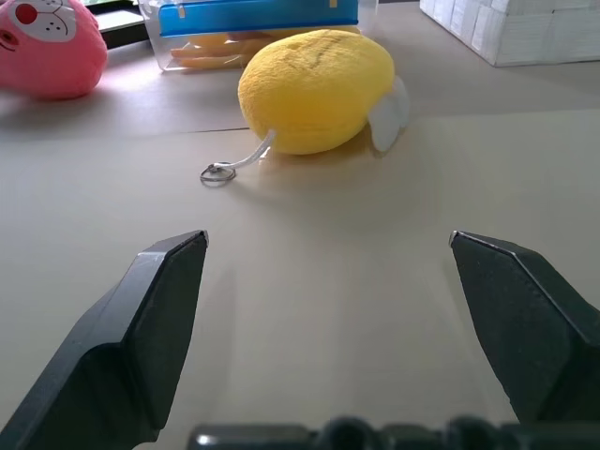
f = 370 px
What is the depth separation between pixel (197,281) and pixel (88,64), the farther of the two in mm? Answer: 167 mm
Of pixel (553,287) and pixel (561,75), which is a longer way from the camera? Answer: pixel (561,75)
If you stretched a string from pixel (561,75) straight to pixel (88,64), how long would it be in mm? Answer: 344 mm
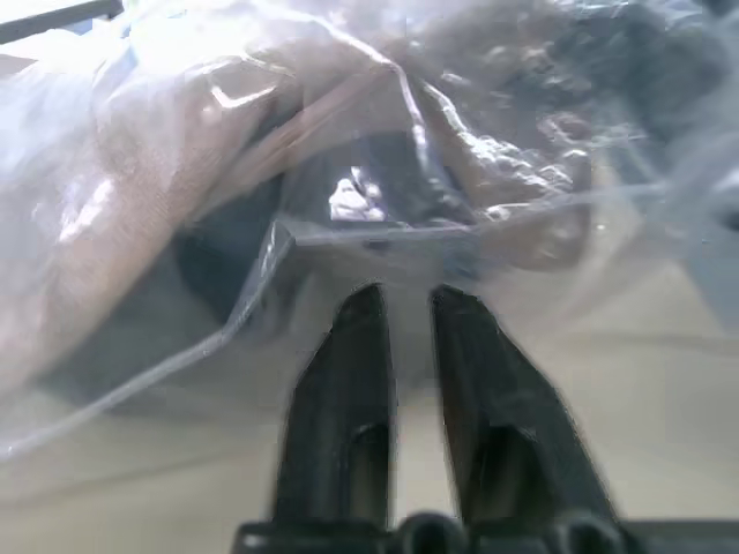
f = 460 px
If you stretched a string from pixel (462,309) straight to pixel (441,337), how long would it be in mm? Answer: 6 mm
